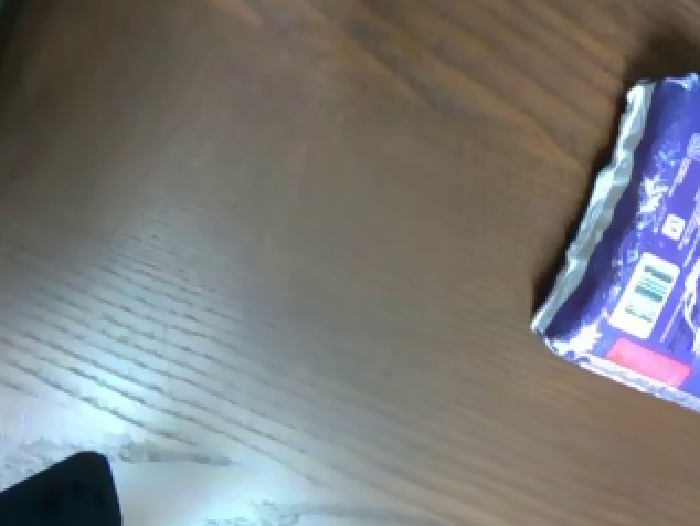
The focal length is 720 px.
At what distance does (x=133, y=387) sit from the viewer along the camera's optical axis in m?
0.327

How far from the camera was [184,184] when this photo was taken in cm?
31.5

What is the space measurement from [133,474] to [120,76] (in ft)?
0.558

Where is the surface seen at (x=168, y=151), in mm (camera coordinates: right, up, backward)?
(-74, 47, -312)

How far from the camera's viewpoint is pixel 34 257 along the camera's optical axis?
31.5 cm

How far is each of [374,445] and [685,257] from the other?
16.5 centimetres

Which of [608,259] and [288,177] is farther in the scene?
[288,177]

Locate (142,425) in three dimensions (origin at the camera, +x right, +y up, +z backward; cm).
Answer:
(-8.8, -7.0, -33.0)

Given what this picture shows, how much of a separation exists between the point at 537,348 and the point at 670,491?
0.112 metres

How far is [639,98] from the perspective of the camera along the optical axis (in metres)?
0.303

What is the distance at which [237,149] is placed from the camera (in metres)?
0.314

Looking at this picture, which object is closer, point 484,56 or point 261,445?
point 484,56

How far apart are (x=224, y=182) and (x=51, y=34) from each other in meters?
0.087

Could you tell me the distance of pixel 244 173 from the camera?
316mm

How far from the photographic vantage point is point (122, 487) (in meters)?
0.334

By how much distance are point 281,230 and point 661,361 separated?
17.2 centimetres

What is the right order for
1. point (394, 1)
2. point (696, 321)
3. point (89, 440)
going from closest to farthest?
point (696, 321), point (394, 1), point (89, 440)

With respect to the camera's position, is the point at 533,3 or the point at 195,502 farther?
the point at 195,502

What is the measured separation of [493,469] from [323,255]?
135 mm

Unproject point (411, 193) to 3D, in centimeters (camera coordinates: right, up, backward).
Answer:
(2.9, 3.1, -32.3)

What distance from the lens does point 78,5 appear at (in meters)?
0.300

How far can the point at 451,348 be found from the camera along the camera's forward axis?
0.336 metres

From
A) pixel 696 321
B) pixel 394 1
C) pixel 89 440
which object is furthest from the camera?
pixel 89 440
